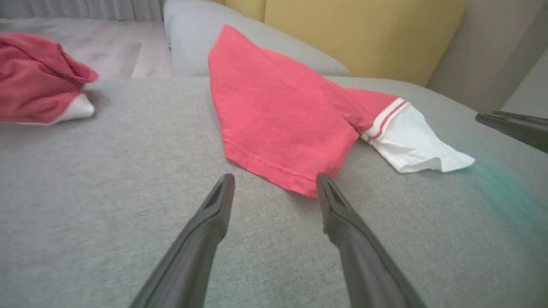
How far from point (156,145) is point (125,52) in cm? Roughly is fine. Format: JSON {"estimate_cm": 201}
What is the distance between the camera and point (78,20) in cm? Roughly is fine. Format: JSON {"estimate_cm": 238}
need distance point (152,175) to point (78,20)
(in cm) Roughly is fine. Format: JSON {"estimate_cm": 364}
closest to cam between point (172,15) and point (156,145)? Format: JSON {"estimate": "point (156,145)"}
Point (194,31) vs point (53,69): is the first one farther from the camera? Format: JSON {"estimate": true}
does the camera sit more than 100 centimeters from point (125,52)
Format: JSON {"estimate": true}
What's the distance from my viewpoint to point (152,175) in cm? Roughly is fine. Format: JSON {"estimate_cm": 17}
I need the actual distance from point (53,69) to point (194,31), not the on-screen one. (in cm) Roughly is fine. Format: JSON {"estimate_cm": 71}
